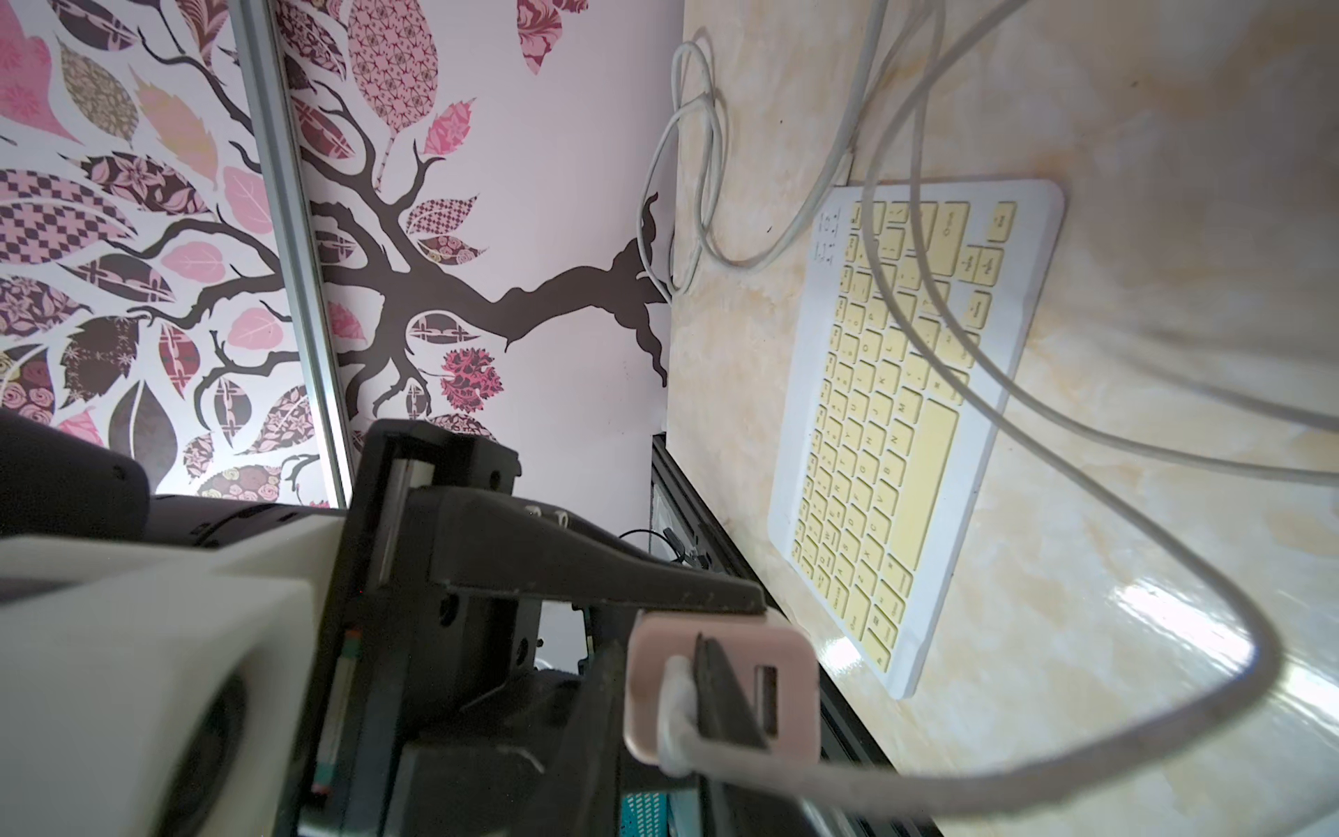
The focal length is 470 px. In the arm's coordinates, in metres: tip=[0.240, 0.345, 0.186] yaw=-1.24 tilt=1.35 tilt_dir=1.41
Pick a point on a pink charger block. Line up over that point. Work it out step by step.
Pink charger block: pixel (760, 640)
Where the gripper would land: (1224, 595)
Gap right in the image ≈ -0.001 m
Gap up in the image ≈ 0.003 m
Image right, in the arm's axes = (cos(yaw), sin(yaw)) = (cos(-1.24), sin(-1.24)) = (0.325, -0.946)
Image up, in the arm's axes = (-sin(yaw), cos(yaw)) = (0.946, 0.325)
Move = gap right · image right + gap up · image up = -0.001 · (0.325, -0.946) + 0.003 · (0.946, 0.325) = (0.003, 0.002) m
Goal = tip + move = (0.240, 0.345) + (0.003, 0.002) = (0.243, 0.347) m
Length of the move = √(0.003² + 0.002²) = 0.004 m
Lined up before moving (within 0.02 m)? 0.004 < 0.02, so yes
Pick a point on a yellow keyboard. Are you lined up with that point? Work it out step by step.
Yellow keyboard: pixel (886, 446)
Where the gripper would land: (1224, 595)
Gap right in the image ≈ -0.127 m
Gap up in the image ≈ 0.032 m
Image right, in the arm's axes = (cos(yaw), sin(yaw)) = (cos(-1.24), sin(-1.24)) = (0.325, -0.946)
Image up, in the arm's axes = (-sin(yaw), cos(yaw)) = (0.946, 0.325)
Move = gap right · image right + gap up · image up = -0.127 · (0.325, -0.946) + 0.032 · (0.946, 0.325) = (-0.011, 0.131) m
Goal = tip + move = (0.240, 0.345) + (-0.011, 0.131) = (0.229, 0.476) m
Length of the move = √((-0.011)² + 0.131²) = 0.131 m
Lined up (within 0.02 m)? 0.131 ≥ 0.02, so no
